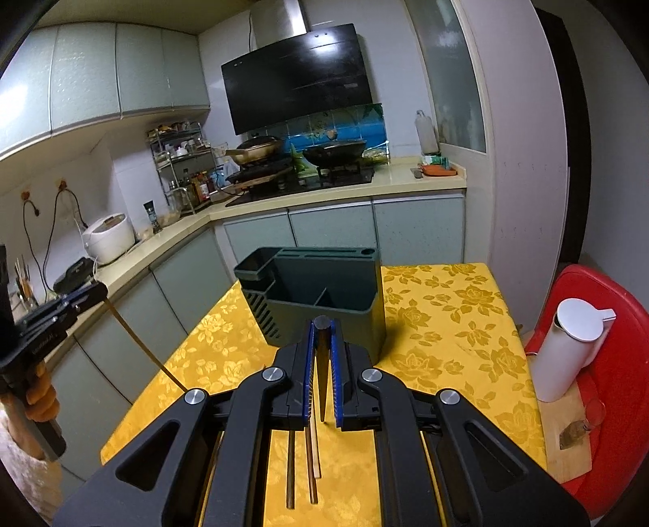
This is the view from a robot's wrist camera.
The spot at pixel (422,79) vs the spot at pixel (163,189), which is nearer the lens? The spot at pixel (422,79).
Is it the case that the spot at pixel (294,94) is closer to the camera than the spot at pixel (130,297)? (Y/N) N.
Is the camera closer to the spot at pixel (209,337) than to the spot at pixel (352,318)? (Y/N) N.
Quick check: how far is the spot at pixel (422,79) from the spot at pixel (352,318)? 1457mm.
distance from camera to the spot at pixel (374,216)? 989mm.
